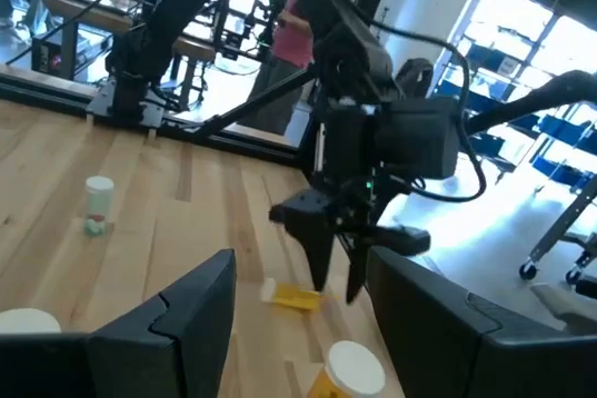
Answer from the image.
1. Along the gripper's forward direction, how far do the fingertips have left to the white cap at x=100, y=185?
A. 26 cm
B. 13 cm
A
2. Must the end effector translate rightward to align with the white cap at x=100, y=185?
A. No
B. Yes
A
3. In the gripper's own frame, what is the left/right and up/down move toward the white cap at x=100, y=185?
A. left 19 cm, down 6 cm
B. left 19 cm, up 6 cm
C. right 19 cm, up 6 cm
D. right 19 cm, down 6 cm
A
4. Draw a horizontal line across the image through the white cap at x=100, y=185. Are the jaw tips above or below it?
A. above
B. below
B
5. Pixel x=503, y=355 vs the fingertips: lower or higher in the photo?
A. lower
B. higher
A
